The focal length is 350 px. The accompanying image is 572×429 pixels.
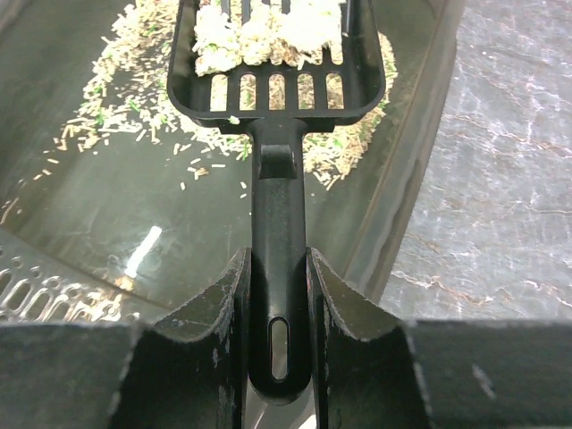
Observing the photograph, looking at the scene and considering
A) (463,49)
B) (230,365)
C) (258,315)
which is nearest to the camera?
(230,365)

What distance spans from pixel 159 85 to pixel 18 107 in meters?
0.101

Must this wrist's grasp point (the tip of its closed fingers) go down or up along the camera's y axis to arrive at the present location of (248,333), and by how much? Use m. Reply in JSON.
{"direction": "down", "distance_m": 0.022}

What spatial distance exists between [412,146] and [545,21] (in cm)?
29.2

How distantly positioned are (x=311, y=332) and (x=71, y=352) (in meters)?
0.093

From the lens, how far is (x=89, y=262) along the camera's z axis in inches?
9.18

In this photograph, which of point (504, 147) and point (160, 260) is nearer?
point (160, 260)

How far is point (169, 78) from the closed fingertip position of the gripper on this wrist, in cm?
9.7

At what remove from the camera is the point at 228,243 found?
0.249 metres

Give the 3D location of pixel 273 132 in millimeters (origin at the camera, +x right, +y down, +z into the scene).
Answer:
(-5, -35, 150)

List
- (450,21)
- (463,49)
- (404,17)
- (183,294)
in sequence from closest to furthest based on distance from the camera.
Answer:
(450,21) < (183,294) < (404,17) < (463,49)

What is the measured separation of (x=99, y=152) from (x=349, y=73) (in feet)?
0.598

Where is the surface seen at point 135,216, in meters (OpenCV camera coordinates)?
(-0.105, 0.001, 0.244)

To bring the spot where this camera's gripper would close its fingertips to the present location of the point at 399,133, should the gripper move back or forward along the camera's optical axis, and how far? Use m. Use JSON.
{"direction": "forward", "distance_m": 0.049}

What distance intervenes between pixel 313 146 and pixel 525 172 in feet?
0.630

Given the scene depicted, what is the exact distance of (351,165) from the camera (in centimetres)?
27.5

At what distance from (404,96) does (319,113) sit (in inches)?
6.52

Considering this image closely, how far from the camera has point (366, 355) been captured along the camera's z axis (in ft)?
0.149

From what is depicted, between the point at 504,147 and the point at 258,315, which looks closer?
the point at 258,315

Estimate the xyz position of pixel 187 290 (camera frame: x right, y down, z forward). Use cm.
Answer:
(-6.6, 5.1, 23.7)

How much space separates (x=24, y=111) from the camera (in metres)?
0.251

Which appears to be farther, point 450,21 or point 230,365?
point 450,21

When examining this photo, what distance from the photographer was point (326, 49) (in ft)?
0.647

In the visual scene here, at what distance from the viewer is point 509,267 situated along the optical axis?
28.0cm

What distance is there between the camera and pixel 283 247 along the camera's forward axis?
5.26 inches

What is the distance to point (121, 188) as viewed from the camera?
248 millimetres

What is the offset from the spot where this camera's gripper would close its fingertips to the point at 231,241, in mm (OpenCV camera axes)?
(-36, 1, 100)
